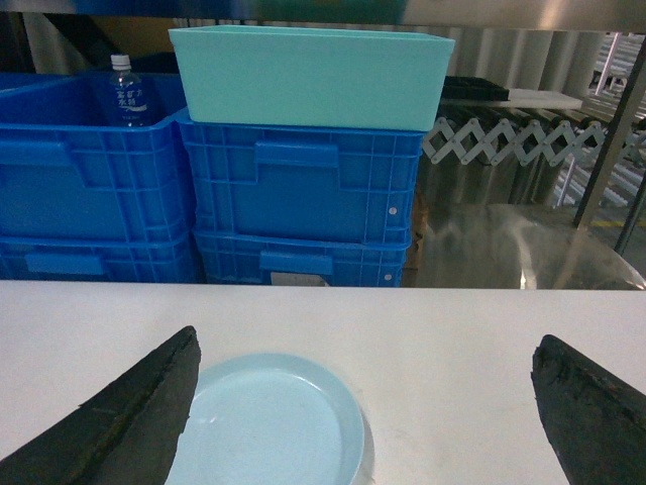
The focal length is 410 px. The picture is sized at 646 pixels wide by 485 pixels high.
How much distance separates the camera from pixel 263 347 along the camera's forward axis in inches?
18.07

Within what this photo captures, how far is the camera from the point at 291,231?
0.570m

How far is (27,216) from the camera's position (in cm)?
53.3

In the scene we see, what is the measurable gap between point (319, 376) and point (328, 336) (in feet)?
0.240

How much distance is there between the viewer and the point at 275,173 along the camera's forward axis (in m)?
0.525

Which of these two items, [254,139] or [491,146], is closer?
[254,139]

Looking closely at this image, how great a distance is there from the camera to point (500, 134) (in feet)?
4.097

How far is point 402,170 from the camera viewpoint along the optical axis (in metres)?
0.515

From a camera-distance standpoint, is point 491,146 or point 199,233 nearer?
point 199,233

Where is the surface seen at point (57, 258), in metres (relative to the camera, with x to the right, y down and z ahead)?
(-0.368, 0.007, 0.548)

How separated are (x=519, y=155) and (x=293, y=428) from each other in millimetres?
1189

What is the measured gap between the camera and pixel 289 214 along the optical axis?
0.557m

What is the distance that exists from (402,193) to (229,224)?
0.241 meters

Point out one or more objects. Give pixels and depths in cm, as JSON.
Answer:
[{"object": "table", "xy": [485, 344], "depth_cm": 47.8}, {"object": "tray", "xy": [267, 423], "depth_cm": 36.8}]

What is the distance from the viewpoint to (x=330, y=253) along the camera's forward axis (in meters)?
0.575

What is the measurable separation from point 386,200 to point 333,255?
107 millimetres

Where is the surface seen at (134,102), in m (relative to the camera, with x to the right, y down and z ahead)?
(-0.363, -0.283, 0.758)
